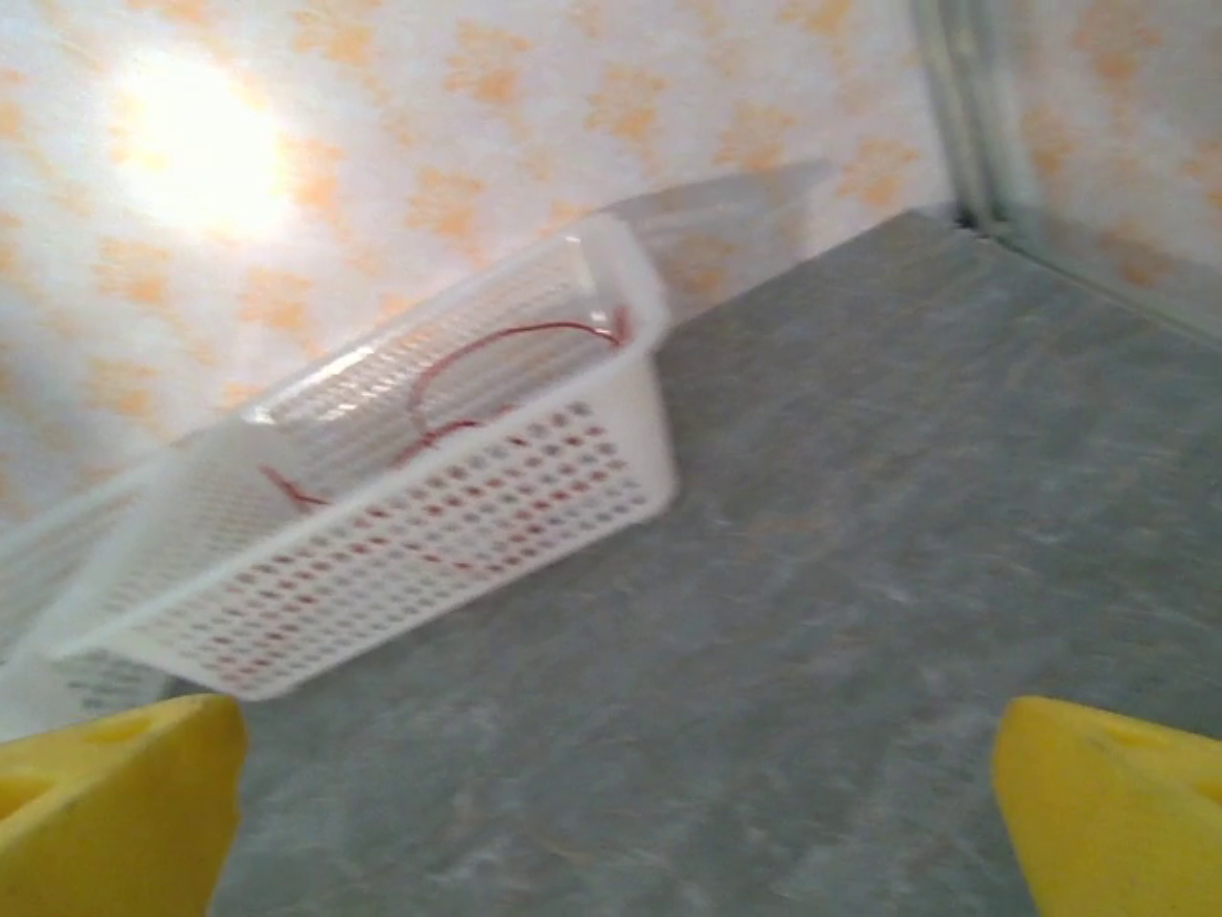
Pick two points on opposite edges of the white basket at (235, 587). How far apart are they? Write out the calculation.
True span ≈ 29.9 cm
Opposite edges: (76, 651), (652, 350)
Span in pixels = √((652 - 76)² + (651 - 350)²) = 650 px
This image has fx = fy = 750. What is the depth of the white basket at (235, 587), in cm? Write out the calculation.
Distance from the camera = focal length × true span / span in pixels = 750 × 29.9 / 650 = 34.5 cm
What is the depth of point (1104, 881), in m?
0.074
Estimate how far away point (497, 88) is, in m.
0.490
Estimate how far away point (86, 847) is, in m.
0.067
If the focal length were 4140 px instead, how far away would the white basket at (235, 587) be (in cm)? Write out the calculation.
Distance from the camera = focal length × true span / span in pixels = 4140 × 29.9 / 650 = 190.4 cm
